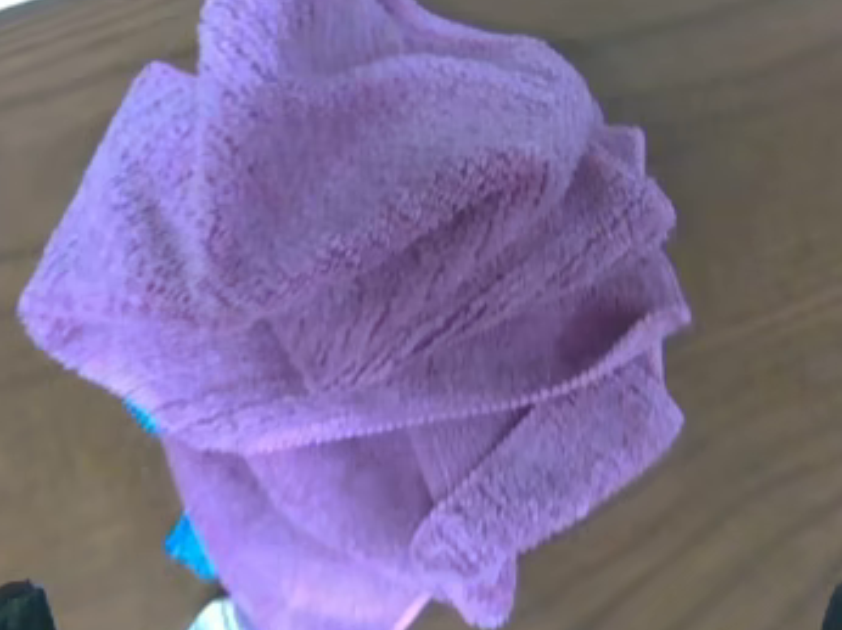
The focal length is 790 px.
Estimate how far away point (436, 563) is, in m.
0.197
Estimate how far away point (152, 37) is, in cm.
31.6
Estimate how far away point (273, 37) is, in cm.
19.0
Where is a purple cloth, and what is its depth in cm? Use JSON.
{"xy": [354, 276], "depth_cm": 19.7}
